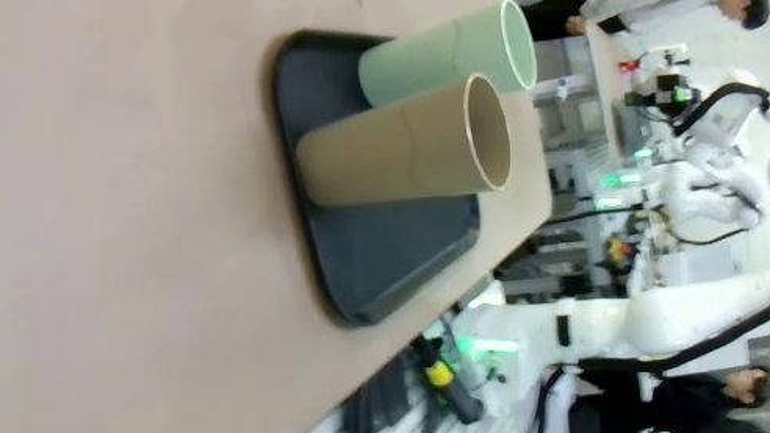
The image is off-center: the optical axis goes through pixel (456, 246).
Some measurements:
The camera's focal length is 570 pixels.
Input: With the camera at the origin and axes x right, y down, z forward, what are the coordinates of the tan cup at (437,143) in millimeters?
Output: (-13, -70, 379)
